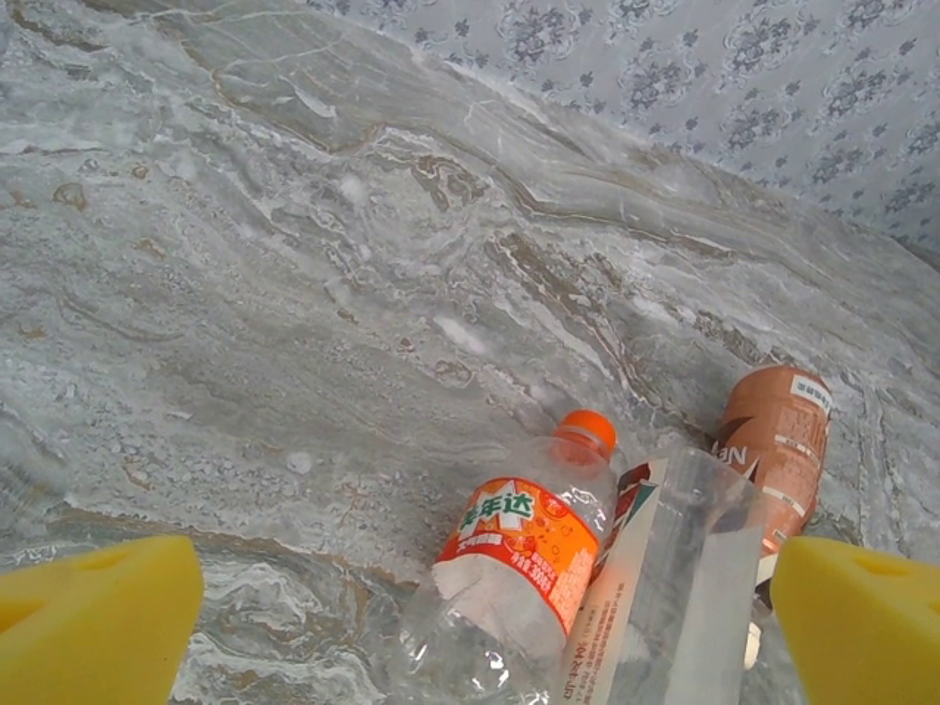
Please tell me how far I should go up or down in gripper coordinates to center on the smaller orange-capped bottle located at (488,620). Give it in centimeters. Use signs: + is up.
-9.6
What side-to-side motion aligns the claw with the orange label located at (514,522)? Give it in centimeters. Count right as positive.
1.2
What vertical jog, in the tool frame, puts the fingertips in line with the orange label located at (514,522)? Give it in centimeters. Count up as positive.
-8.5
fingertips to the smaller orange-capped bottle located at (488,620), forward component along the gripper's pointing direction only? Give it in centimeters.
6.9
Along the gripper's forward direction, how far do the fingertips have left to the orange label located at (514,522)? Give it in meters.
0.106
